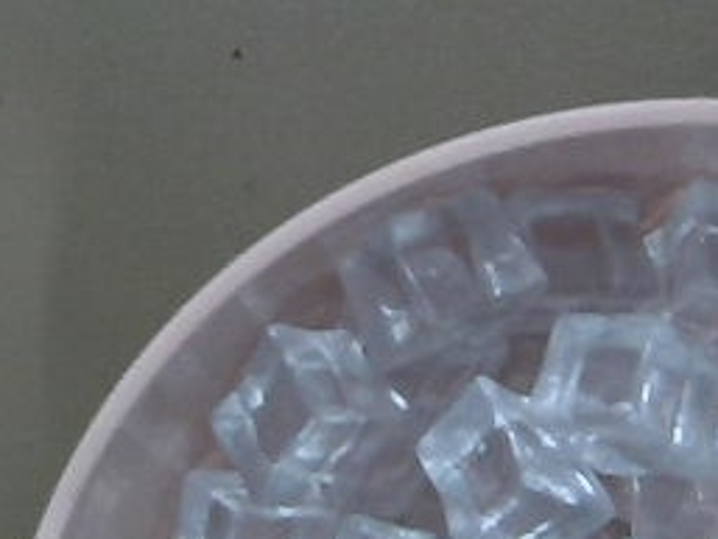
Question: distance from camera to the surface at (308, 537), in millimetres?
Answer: Roughly 231 mm

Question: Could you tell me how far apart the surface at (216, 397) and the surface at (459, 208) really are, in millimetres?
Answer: Roughly 53 mm

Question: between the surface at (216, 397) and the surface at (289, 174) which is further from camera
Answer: The surface at (289, 174)

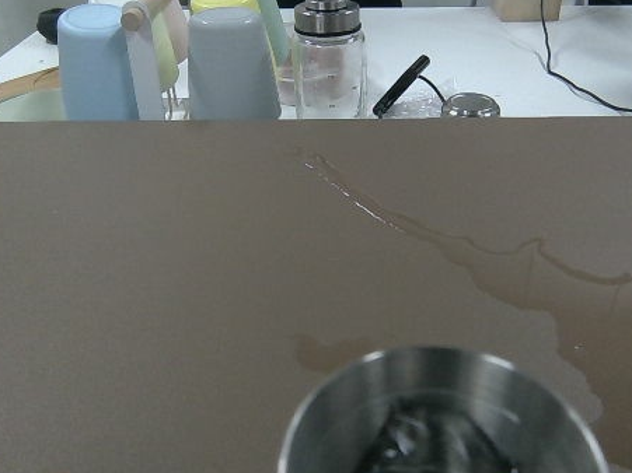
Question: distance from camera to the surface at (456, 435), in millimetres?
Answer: Roughly 120 mm

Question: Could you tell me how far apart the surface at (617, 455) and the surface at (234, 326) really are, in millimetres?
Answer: Roughly 162 mm

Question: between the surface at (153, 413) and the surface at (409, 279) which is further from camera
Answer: The surface at (409, 279)

